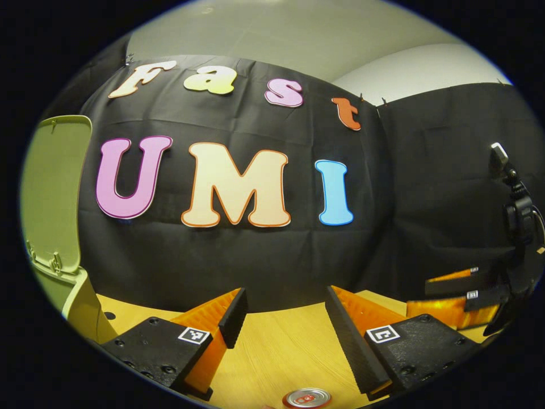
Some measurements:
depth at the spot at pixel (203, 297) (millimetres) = 453
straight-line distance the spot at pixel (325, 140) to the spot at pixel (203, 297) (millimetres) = 807
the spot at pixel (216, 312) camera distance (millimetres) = 93
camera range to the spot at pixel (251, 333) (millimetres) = 359
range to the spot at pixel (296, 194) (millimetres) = 603
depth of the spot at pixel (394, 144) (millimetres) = 818
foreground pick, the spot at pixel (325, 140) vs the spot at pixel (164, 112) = spot at pixel (164, 112)
